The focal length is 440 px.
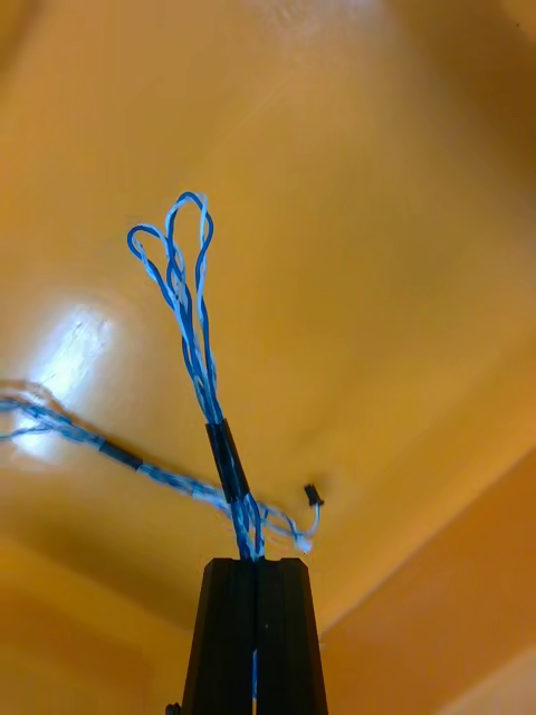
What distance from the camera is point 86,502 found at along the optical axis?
0.212 metres

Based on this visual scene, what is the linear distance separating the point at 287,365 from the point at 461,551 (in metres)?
0.125

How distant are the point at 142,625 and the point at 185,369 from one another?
0.146 meters

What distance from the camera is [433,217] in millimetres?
171

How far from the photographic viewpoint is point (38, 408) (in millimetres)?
194

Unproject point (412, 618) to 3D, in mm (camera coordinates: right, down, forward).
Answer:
(74, 126, 210)

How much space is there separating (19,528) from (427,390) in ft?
0.676

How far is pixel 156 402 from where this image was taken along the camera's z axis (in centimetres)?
19.4

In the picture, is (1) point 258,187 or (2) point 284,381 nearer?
(1) point 258,187

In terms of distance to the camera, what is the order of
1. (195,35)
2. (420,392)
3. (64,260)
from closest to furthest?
(195,35)
(64,260)
(420,392)

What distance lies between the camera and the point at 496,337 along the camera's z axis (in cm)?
18.9

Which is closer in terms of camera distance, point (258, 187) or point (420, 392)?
point (258, 187)

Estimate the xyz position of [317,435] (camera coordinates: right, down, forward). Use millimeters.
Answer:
(27, 36, 202)

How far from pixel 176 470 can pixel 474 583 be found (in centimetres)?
14.4

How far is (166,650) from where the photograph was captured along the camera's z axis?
9.00 inches

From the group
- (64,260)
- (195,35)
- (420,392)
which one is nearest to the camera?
(195,35)

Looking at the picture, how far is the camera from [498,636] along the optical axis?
0.176 meters

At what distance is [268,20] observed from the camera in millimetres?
148

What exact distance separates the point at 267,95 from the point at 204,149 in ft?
0.094

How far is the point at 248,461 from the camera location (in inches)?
8.13

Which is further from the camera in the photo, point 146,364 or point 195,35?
point 146,364

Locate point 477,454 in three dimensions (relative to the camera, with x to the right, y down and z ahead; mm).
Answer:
(104, 46, 209)
